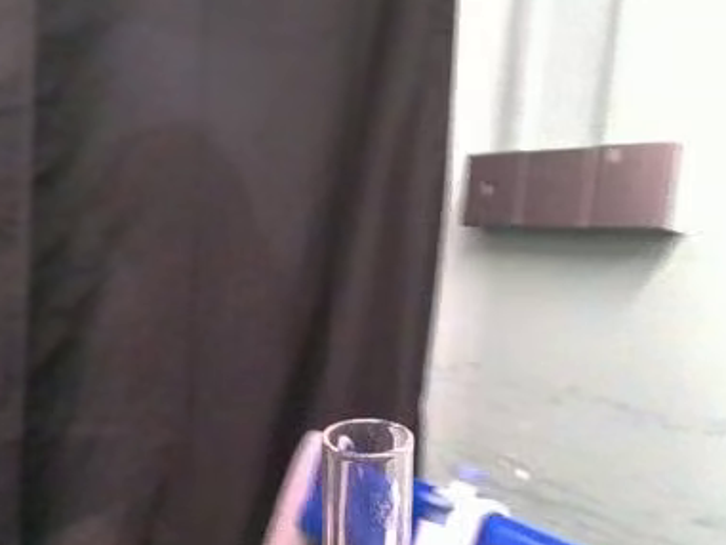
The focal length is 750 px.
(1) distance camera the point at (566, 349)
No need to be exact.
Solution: 87 cm
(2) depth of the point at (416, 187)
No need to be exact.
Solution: 95 cm
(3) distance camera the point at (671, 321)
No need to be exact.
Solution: 78 cm
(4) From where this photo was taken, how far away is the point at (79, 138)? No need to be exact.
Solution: 76 cm
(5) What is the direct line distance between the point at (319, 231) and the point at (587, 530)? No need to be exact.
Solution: 46 cm
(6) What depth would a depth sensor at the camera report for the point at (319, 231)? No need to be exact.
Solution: 93 cm
